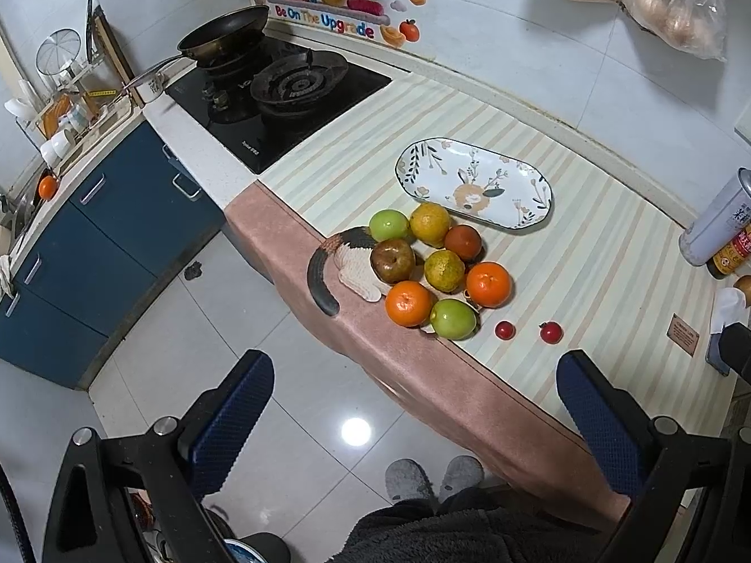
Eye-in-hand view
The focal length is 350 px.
### check: width of the green fruit at <453, 319> < 9 cm?
yes

### The oval floral plate — how long is it (cm)?
Lengthwise, the oval floral plate comes in at around 27.9 cm.

### Which sits further from the lens, the green fruit at <453, 319> or the black stove?
Of the pair the black stove and the green fruit at <453, 319>, the one farther out is the black stove.

